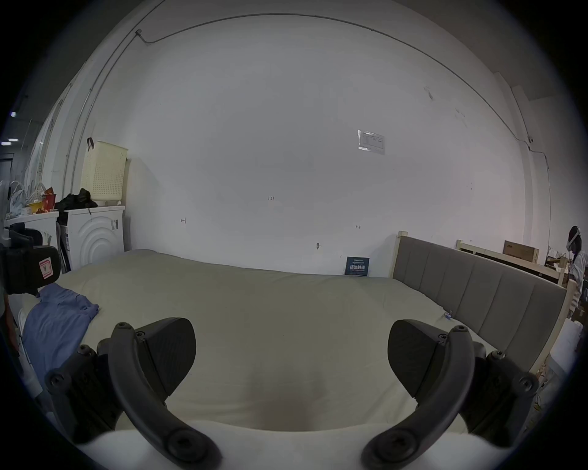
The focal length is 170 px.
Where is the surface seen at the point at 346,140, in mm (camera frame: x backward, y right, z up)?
(-1064, 367, 659)

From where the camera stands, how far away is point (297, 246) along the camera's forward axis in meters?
1.143

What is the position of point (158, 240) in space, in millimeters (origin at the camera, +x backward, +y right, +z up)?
(-1097, -1062, -36)

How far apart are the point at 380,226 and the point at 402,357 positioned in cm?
123.0

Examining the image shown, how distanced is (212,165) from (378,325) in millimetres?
1301

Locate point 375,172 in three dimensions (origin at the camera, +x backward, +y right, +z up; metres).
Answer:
(-1.099, 0.574, 0.449)

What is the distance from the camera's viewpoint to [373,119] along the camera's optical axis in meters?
1.044

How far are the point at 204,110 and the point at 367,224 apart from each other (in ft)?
4.880

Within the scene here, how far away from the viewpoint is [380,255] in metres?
1.175

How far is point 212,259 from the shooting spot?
1131 millimetres

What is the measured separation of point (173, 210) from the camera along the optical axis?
1.077 meters

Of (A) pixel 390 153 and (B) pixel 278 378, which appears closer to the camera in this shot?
(B) pixel 278 378

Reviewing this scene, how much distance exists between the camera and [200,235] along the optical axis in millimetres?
1107

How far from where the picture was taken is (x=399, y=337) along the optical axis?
0.237 ft

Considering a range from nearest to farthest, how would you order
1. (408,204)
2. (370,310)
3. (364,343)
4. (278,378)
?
(278,378)
(364,343)
(370,310)
(408,204)

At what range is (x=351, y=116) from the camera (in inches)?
40.83

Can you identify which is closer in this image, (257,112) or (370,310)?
(370,310)

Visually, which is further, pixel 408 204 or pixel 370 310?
pixel 408 204

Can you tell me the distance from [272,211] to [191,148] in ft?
2.556

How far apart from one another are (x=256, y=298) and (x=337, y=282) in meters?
0.500

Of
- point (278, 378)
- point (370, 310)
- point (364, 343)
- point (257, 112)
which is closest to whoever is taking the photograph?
point (278, 378)

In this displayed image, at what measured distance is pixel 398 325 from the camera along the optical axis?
3.04 inches

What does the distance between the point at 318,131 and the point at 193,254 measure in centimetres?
123.7
